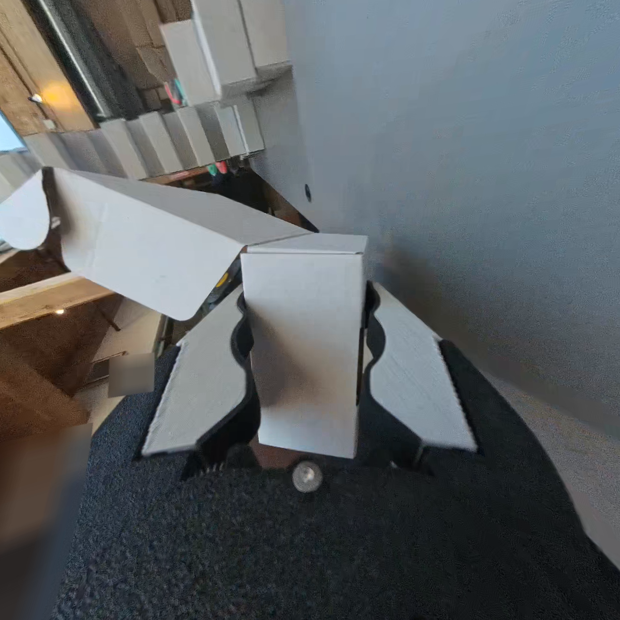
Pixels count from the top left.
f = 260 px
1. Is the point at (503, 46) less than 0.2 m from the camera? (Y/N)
Y.
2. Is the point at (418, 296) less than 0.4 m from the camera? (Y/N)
Y.
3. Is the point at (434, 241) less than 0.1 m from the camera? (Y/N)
N.
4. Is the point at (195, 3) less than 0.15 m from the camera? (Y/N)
N.
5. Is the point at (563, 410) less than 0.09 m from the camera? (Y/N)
N.
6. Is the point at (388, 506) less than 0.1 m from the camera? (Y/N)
Y.
